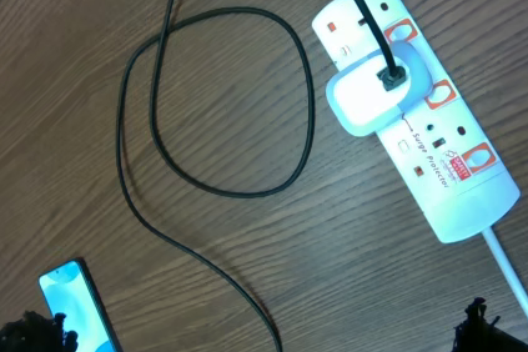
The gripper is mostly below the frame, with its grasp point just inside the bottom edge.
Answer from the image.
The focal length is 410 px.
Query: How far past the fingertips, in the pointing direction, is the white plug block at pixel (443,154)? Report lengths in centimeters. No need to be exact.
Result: 21 cm
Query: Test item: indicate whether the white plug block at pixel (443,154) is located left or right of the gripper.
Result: right
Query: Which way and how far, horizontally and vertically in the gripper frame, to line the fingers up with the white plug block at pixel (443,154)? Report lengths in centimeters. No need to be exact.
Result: right by 13 cm, then down by 3 cm
